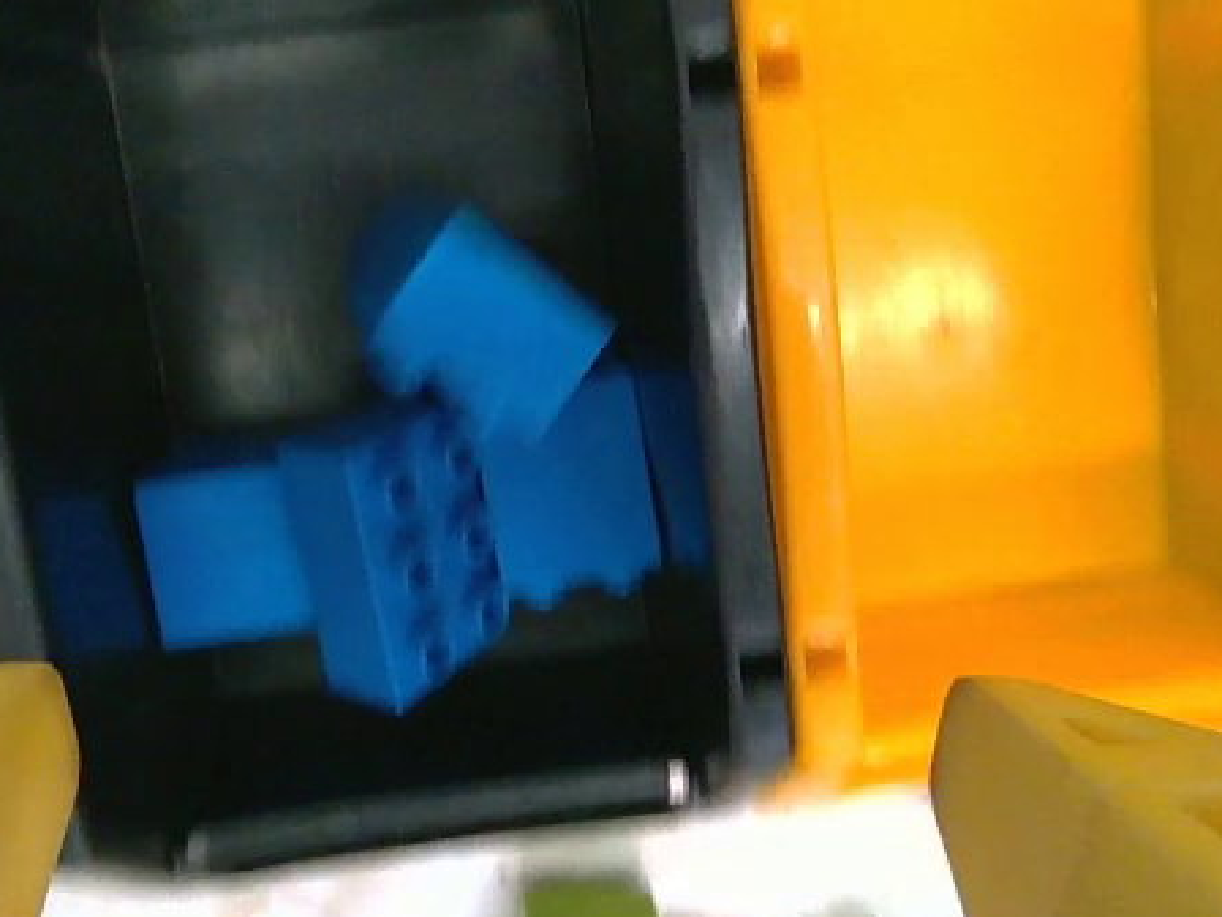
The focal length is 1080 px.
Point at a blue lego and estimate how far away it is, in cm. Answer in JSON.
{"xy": [385, 491], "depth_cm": 18.4}
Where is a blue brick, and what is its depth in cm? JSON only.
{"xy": [572, 491], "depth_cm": 20.3}
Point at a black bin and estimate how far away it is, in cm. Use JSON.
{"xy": [148, 110], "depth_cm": 22.1}
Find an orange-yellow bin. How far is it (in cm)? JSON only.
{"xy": [1062, 39], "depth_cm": 22.8}
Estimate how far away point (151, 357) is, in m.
0.23
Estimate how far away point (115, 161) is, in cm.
21.9
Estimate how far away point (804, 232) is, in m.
0.15
